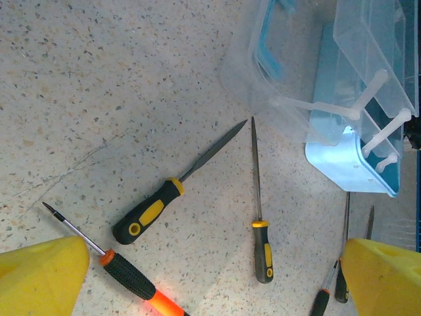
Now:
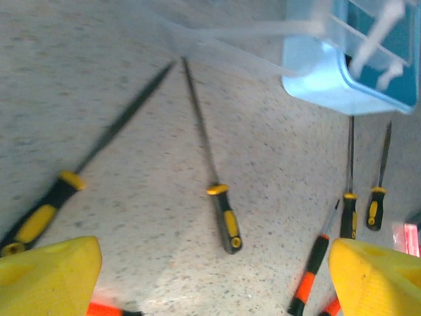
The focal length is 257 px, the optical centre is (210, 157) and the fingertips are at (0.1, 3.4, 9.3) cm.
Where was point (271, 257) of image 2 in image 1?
[285, 298]
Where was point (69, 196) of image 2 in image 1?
[174, 198]
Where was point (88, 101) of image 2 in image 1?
[193, 132]
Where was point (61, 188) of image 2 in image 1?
[170, 190]
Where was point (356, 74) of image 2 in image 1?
[365, 155]
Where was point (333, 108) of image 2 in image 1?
[337, 183]
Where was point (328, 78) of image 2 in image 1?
[346, 154]
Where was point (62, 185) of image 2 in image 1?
[171, 187]
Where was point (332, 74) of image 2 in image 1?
[349, 152]
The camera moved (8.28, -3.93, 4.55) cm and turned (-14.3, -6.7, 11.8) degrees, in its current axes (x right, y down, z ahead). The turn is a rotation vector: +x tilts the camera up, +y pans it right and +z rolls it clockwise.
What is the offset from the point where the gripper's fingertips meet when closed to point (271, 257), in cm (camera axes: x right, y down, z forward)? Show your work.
Match in image 1: (285, 298)
Lens distortion: small
With the camera's turn undone = (285, 298) rotated by (14.3, 6.7, -11.8) degrees = (330, 208)
Disparity in x = 330 - 271 = 59 px
Pixels from centre = 330 - 210 = 120 px
Depth = (focal length · move right - pixels from centre · move ahead) / disparity = (257 · 8.28 - 120 · 4.55) / 59 = (2127.96 - 546) / 59 = 1581.96 / 59 = 26.8 cm
Right of the camera = (x - centre x) · depth / focal length = (271 - 210) · 26.8 / 257 = 6.4 cm
Down from the camera = (y - centre y) · depth / focal length = (257 - 157) · 26.8 / 257 = 10.4 cm
From the fingertips = (right, down, depth) - fingertips = (6.4, 10.4, 26.8) - (0.1, 3.4, 9.3) = (6.3, 7.0, 17.5) cm
Between the fingers? no
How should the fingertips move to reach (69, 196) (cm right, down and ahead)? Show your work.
Match in image 1: (174, 198)
Lens distortion: small
With the camera's turn undone = (174, 198) rotated by (14.3, 6.7, -11.8) degrees = (207, 137)
Disparity in x = 207 - 69 = 138 px
Pixels from centre = 207 - 210 = -3 px
Depth = (focal length · move right - pixels from centre · move ahead) / disparity = (257 · 8.28 - (-3) · 4.55) / 138 = (2127.96 - (-13.65)) / 138 = 2141.61 / 138 = 15.5 cm
Right of the camera = (x - centre x) · depth / focal length = (69 - 210) · 15.5 / 257 = -8.5 cm
Down from the camera = (y - centre y) · depth / focal length = (196 - 157) · 15.5 / 257 = 2.4 cm
From the fingertips = (right, down, depth) - fingertips = (-8.5, 2.4, 15.5) - (0.1, 3.4, 9.3) = (-8.6, -1.0, 6.2) cm
Between the fingers? no
